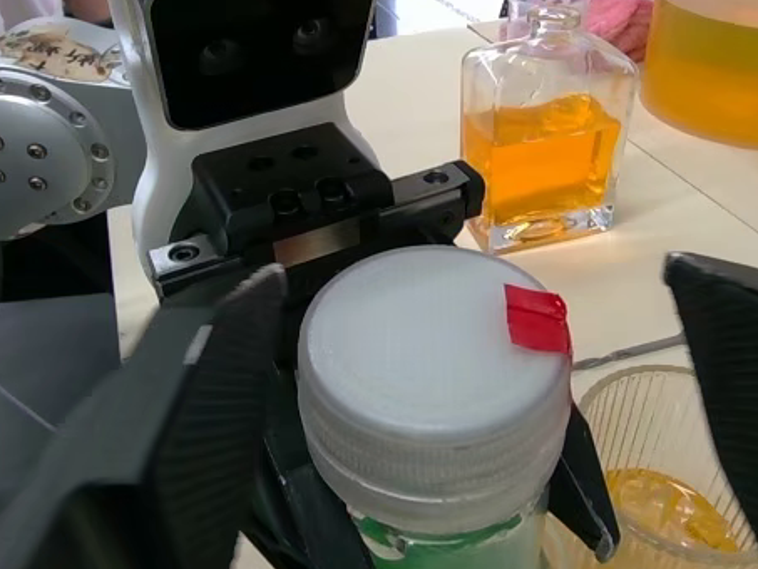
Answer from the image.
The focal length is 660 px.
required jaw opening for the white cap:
39 millimeters.
